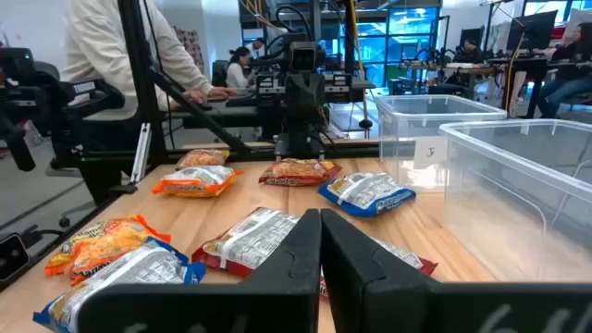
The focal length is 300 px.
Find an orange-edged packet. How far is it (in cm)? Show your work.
Location: (198, 181)
Edges: (159, 181), (233, 181)
Apparent size = 233 - 159 = 74 px
Physical size ~ 14.0 cm
Depth = focal length * physical size / apparent size = 300 * 14.0 / 74 = 56.8 cm
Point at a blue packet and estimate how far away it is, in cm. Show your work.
Location: (366, 193)
Edges: (321, 195), (415, 195)
Apparent size = 415 - 321 = 94 px
Physical size ~ 16.4 cm
Depth = focal length * physical size / apparent size = 300 * 16.4 / 94 = 52.3 cm
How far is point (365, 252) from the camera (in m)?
0.072
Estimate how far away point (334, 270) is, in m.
0.083
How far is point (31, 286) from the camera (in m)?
0.357
